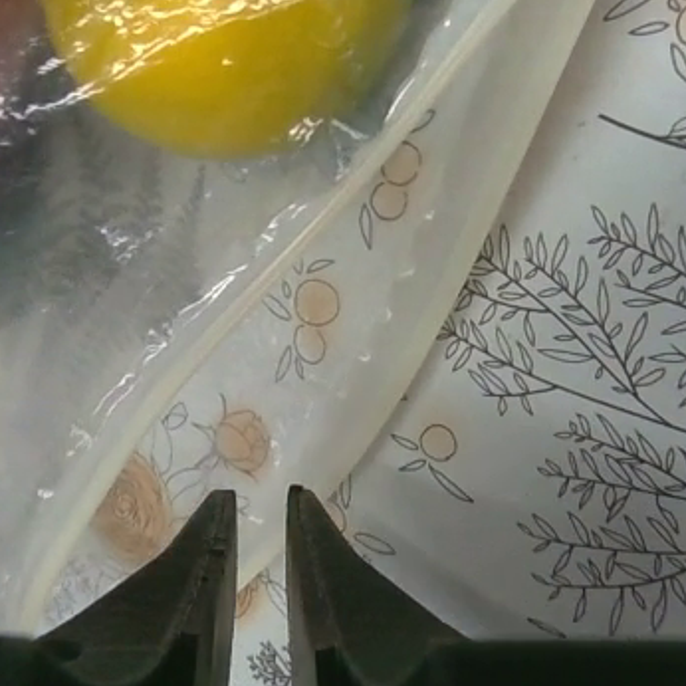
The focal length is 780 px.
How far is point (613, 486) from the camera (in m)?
0.141
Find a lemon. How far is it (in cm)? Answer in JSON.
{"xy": [217, 38], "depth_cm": 13.2}
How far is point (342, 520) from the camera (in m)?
0.185
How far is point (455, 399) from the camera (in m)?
0.160
